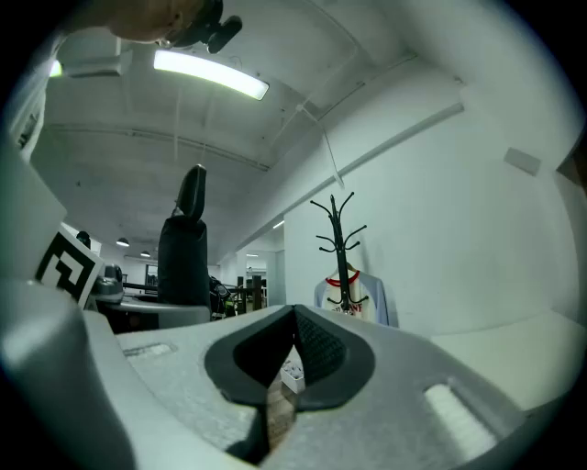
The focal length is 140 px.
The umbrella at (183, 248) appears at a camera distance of 14.4 centimeters.
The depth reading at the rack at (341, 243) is 86.1 centimeters.
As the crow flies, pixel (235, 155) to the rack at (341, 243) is 282.4 centimeters.
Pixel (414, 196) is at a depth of 77.7 centimeters.
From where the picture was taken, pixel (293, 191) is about 196.5 centimeters away.
